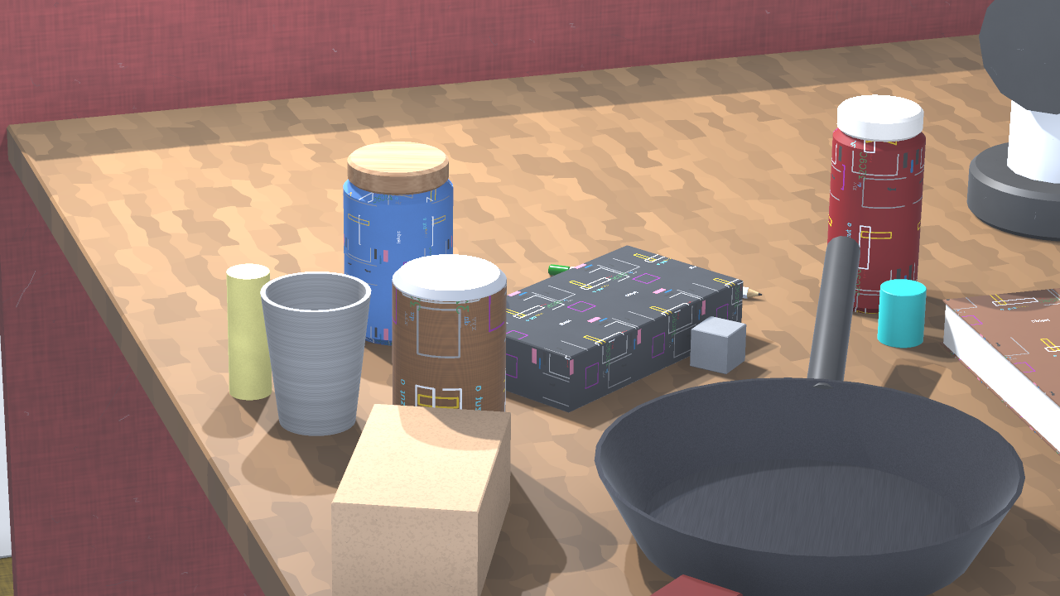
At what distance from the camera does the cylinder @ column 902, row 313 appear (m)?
2.05
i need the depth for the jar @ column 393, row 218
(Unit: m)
2.02
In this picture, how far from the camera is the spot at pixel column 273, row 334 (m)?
1.90
